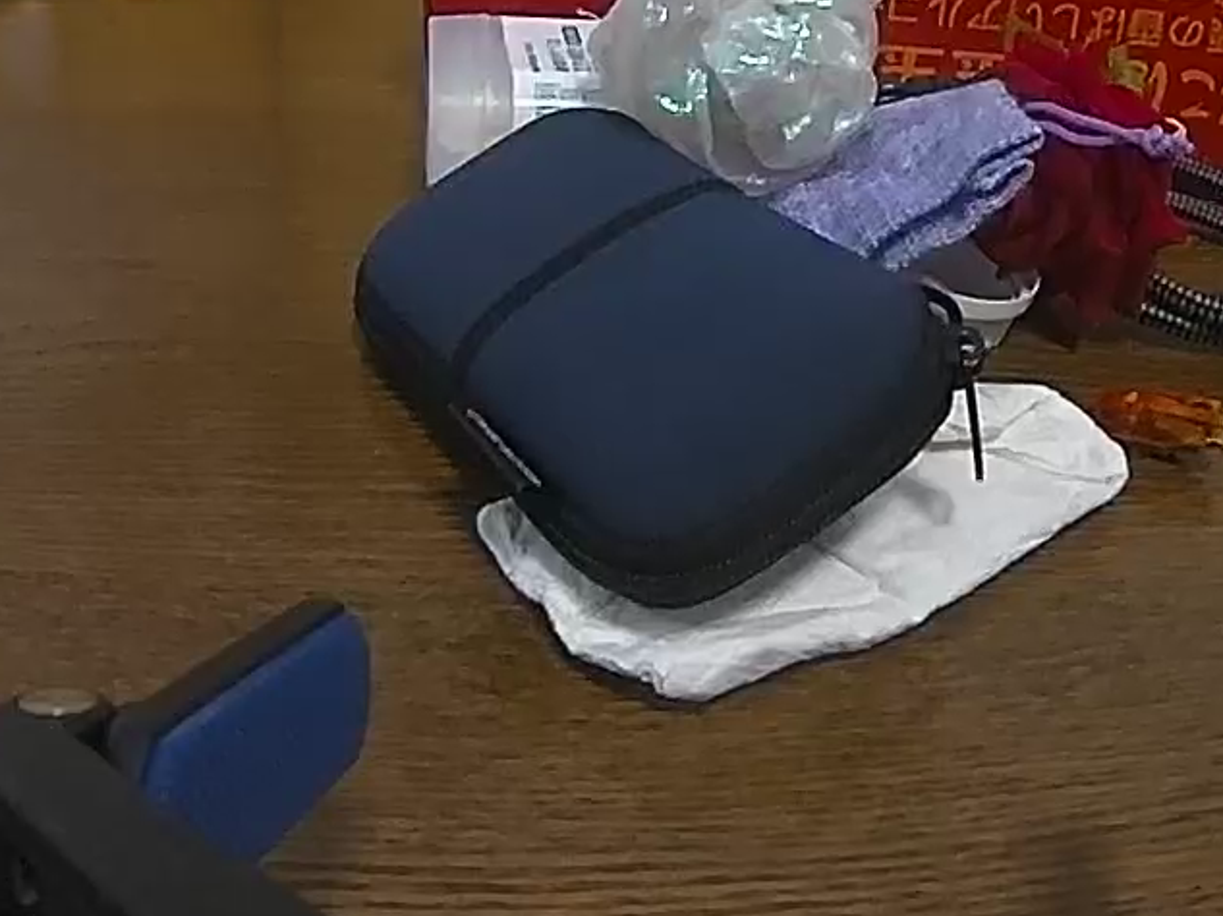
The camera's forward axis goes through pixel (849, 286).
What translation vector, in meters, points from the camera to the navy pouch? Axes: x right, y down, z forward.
(-0.021, 0.017, 0.212)
